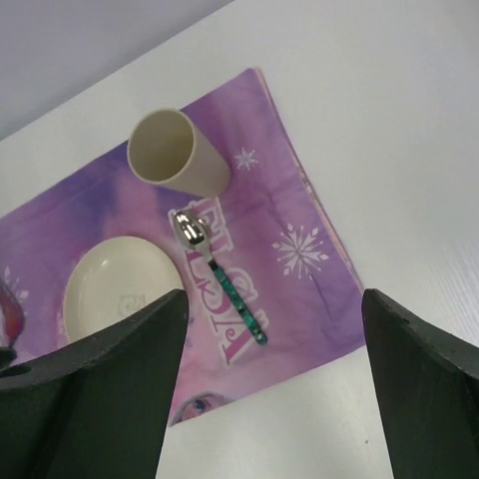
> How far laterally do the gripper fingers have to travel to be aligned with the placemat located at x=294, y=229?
right: 1.9 centimeters
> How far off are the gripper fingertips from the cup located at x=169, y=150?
38.9 centimeters
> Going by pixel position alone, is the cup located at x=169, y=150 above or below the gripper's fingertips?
above
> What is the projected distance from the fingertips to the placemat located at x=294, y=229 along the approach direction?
25.5 centimeters
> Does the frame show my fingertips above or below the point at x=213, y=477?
above
